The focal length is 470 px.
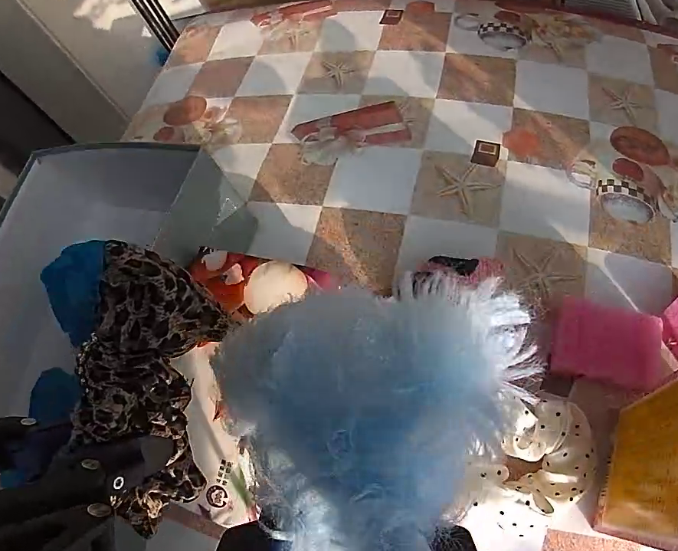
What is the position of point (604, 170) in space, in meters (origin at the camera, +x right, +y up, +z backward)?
(0.202, 0.090, -0.321)

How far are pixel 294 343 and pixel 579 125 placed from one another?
0.348m

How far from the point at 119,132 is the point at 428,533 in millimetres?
1261

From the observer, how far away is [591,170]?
324mm

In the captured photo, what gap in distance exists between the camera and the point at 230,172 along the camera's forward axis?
0.404 metres

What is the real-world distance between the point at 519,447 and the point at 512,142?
0.776 feet

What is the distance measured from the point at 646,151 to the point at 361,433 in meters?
0.362

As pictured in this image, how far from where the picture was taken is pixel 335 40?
44.8 cm

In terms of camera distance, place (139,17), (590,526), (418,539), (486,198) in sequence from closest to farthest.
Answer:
(418,539), (590,526), (486,198), (139,17)

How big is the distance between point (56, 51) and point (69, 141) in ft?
1.308

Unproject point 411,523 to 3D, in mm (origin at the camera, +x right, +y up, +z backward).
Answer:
(15, -48, -83)

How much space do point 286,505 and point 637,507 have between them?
17.2 cm

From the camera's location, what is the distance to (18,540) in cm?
8.4

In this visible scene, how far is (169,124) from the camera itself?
0.459 meters

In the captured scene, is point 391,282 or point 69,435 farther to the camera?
point 391,282

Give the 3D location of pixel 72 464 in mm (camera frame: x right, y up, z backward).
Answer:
(-87, -57, -126)

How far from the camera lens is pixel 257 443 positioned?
98mm

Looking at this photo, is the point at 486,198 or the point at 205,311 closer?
the point at 205,311

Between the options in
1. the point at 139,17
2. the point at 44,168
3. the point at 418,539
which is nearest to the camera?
the point at 418,539

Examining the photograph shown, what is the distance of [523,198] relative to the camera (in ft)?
1.071

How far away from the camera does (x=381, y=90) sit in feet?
1.323

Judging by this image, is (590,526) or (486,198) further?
(486,198)

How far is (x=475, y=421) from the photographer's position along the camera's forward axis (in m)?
0.094
